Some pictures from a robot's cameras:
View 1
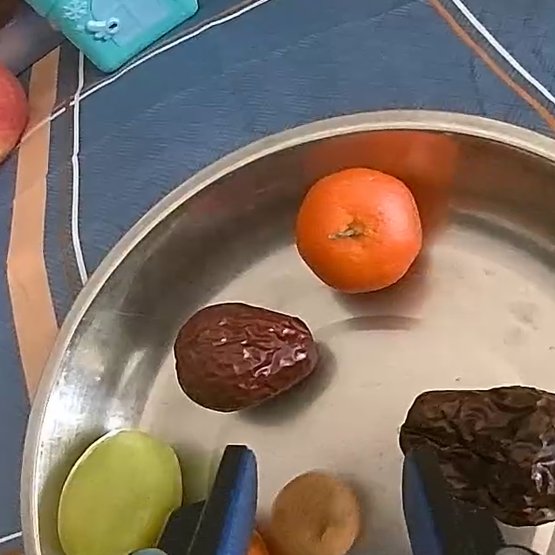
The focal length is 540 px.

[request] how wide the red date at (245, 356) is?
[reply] 45 mm
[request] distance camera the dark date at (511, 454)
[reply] 123 mm
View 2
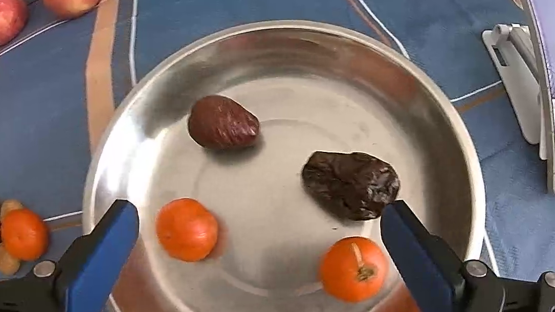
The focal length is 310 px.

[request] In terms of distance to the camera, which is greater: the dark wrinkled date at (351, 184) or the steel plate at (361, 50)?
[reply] the steel plate
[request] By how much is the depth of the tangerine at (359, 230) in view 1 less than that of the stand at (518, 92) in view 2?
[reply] 37 mm
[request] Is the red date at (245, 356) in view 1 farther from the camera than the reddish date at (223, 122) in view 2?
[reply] nope
